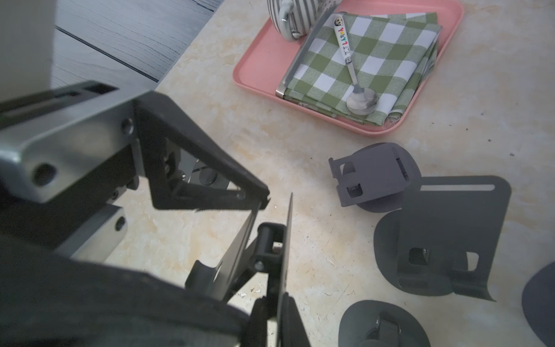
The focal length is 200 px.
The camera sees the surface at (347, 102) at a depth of 28cm.
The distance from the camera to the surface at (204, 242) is 30cm.
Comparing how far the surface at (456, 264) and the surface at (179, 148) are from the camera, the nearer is the surface at (179, 148).
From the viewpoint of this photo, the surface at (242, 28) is 46cm away.
